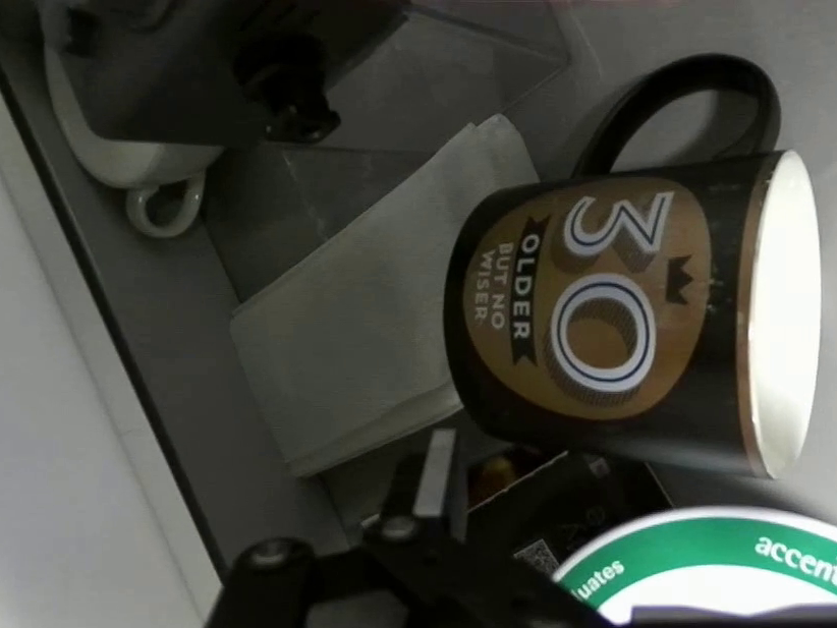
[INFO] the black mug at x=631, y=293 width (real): 0.12 meters
